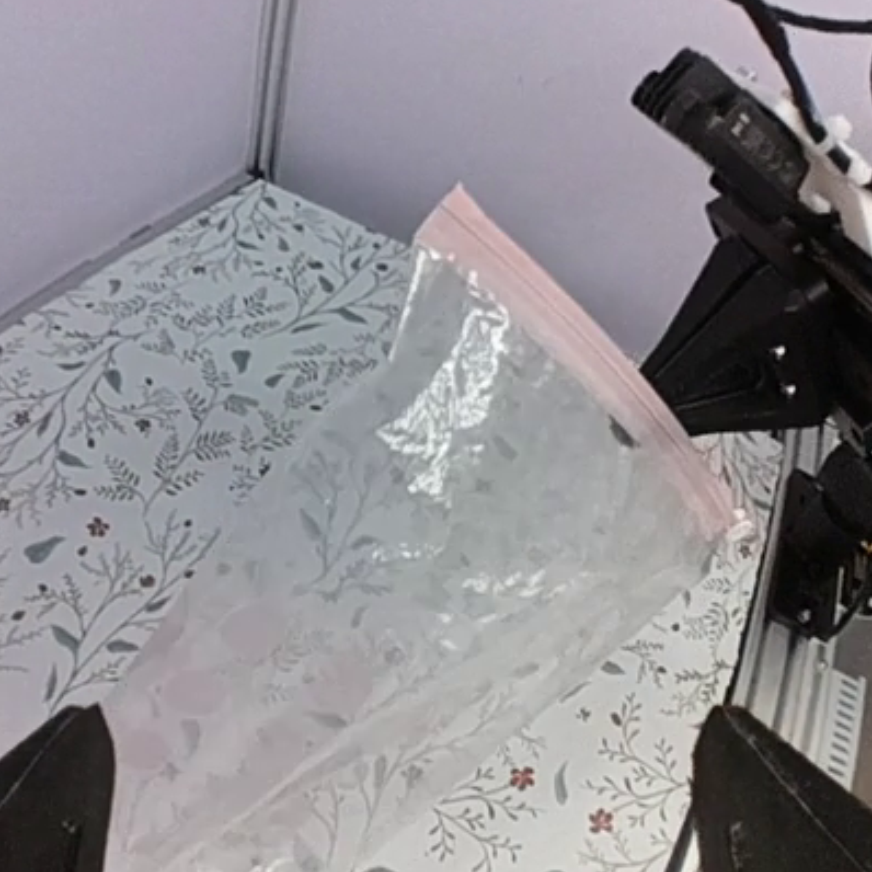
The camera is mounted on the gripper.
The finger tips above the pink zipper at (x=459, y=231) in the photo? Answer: No.
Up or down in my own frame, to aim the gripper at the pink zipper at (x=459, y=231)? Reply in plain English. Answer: It's up.
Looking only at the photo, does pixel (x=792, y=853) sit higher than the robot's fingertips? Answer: No.
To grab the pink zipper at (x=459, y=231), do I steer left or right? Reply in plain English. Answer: Right, no doubt.
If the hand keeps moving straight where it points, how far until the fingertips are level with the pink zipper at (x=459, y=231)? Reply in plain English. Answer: Estimated 14.6 cm.
